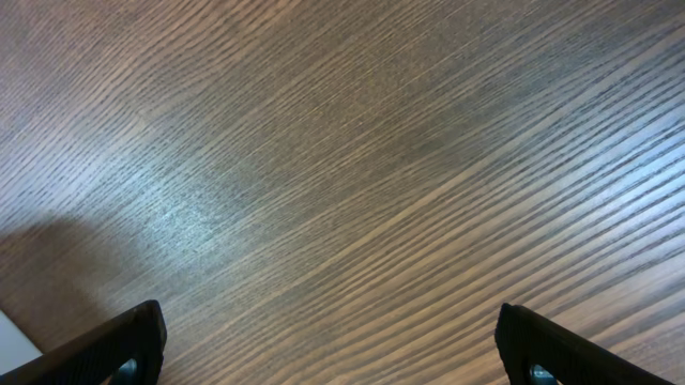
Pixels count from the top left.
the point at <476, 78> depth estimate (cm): 17.6
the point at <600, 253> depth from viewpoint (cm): 19.3
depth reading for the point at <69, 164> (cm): 20.7
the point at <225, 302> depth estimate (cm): 22.1
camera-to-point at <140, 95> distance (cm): 19.3
